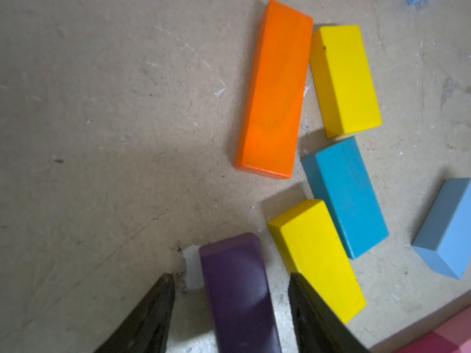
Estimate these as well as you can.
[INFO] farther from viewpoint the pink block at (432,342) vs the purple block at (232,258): the pink block
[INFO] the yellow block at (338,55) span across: 3.3 cm
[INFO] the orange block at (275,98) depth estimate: 10.4 cm
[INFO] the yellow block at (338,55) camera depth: 11.6 cm
